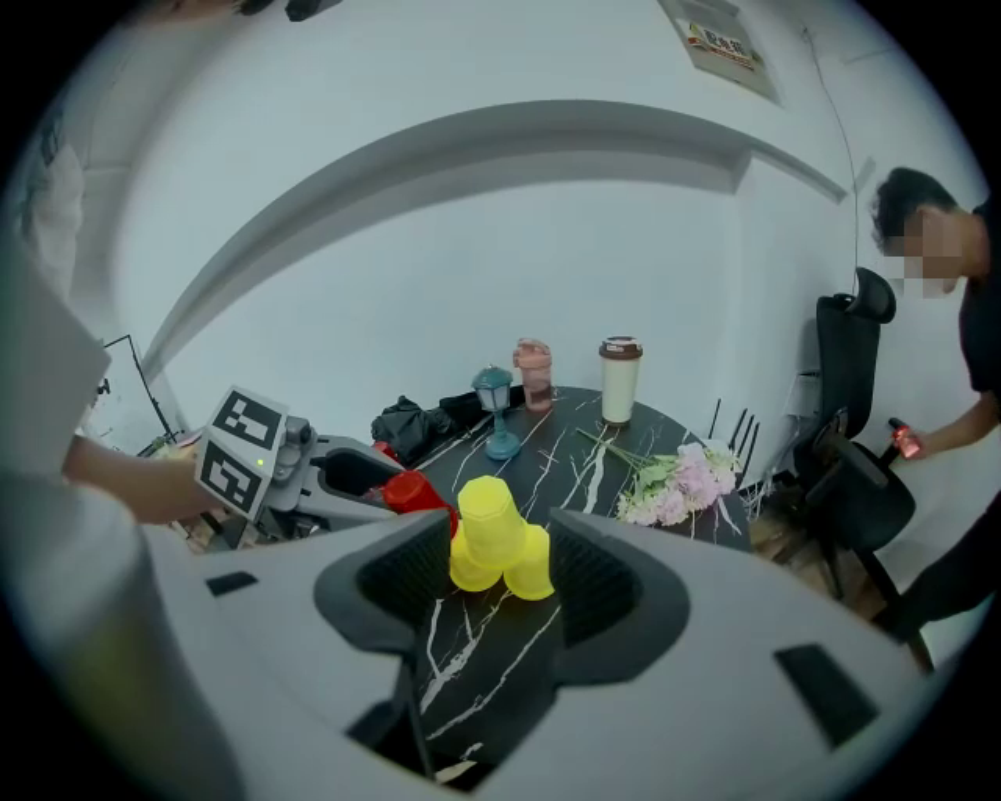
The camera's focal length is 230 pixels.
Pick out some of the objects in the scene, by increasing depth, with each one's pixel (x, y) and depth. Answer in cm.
1. yellow plastic cup: [495, 531]; 18.9 cm
2. yellow plastic cup: [527, 579]; 21.8 cm
3. yellow plastic cup: [466, 574]; 24.1 cm
4. pink flower bouquet: [667, 490]; 26.6 cm
5. teal lantern lamp: [491, 387]; 40.5 cm
6. white cup with brown lid: [621, 355]; 42.4 cm
7. black bag: [410, 431]; 52.4 cm
8. pink bottle: [534, 359]; 56.6 cm

